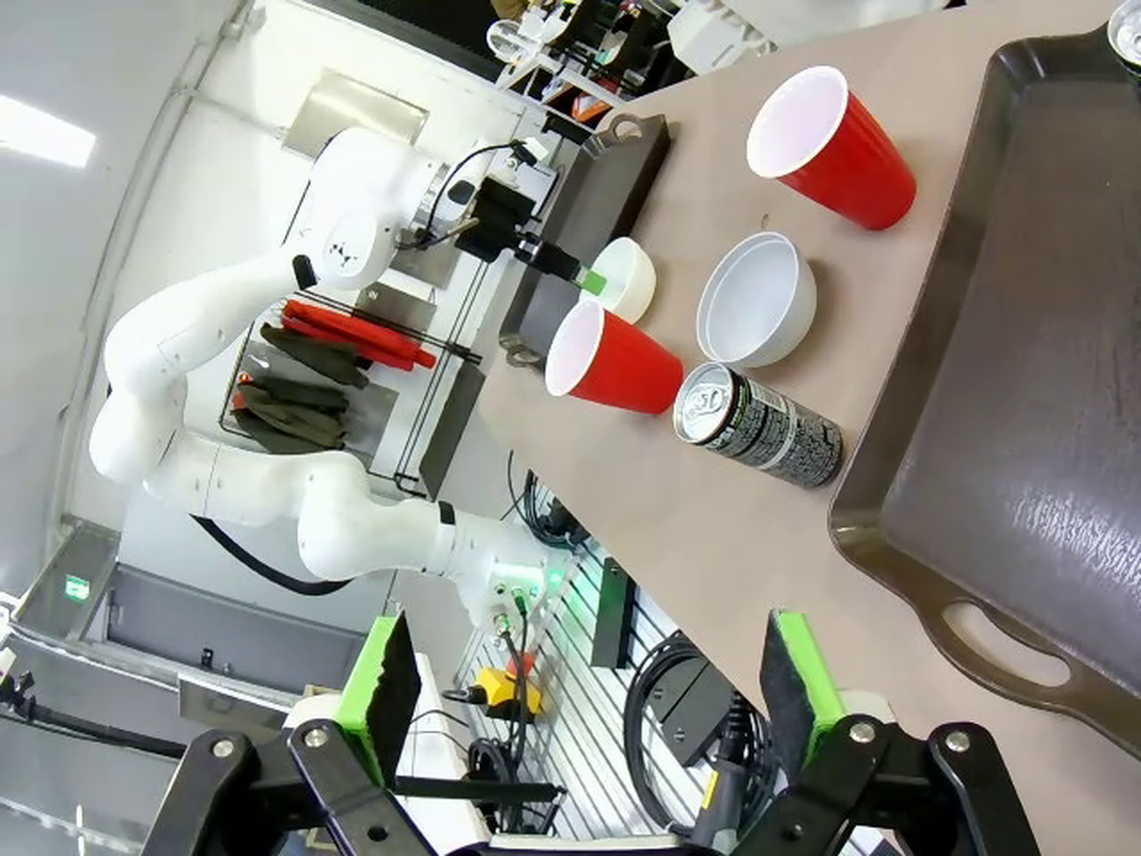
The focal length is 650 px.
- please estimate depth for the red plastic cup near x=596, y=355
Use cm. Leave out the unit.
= 55.6
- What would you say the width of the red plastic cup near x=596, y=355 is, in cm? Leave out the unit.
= 7.7
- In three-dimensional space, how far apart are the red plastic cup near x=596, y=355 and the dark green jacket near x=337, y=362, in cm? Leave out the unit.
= 394.9
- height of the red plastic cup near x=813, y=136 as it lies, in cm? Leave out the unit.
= 11.0
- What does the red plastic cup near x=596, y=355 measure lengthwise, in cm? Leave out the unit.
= 13.1
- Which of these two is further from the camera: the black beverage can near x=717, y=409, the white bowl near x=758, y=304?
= white bowl
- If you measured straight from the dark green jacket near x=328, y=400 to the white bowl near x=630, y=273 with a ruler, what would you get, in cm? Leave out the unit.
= 395.1
